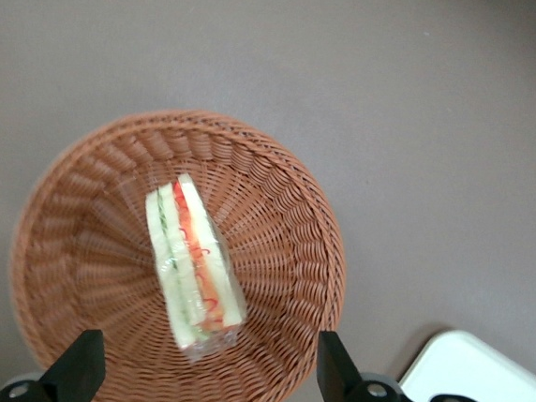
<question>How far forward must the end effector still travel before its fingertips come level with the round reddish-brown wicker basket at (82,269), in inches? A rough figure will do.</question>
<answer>Estimated 7 inches.</answer>
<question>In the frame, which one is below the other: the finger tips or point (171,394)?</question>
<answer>Point (171,394) appears below the finger tips in the frame.</answer>
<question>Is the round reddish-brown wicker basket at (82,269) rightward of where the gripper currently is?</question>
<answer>no</answer>
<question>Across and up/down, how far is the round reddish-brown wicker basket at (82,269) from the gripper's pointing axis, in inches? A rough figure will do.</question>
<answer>It's 6 inches left and 1 inch down in the gripper's frame.</answer>
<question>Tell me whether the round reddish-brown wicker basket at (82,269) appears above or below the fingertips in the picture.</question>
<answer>In the picture, the round reddish-brown wicker basket at (82,269) is above the fingertips.</answer>
